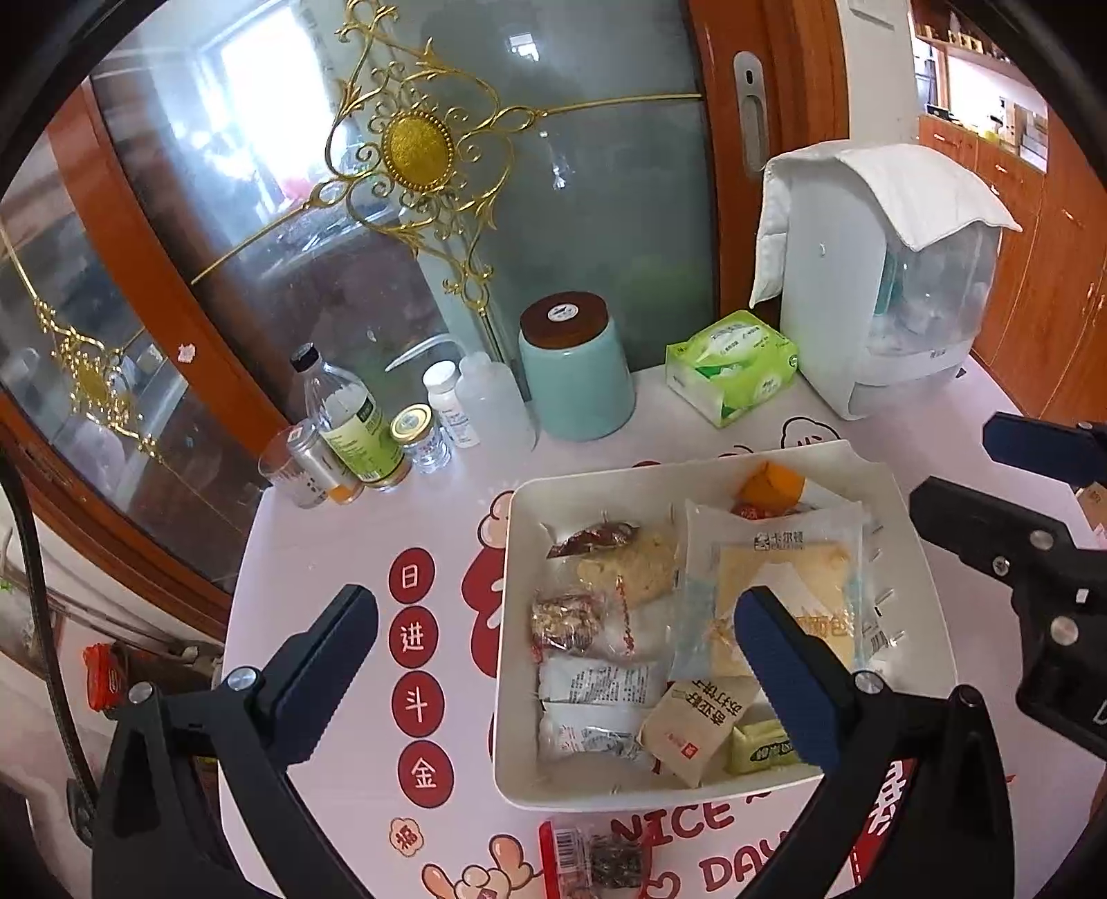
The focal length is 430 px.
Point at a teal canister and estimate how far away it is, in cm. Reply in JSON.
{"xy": [574, 363], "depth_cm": 38.8}
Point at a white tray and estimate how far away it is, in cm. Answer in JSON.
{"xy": [589, 781], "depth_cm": 25.7}
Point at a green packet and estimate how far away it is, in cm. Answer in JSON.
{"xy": [735, 363], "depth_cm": 40.2}
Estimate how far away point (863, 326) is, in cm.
29.2
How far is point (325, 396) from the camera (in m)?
0.40
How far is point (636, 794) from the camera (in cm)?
21.0
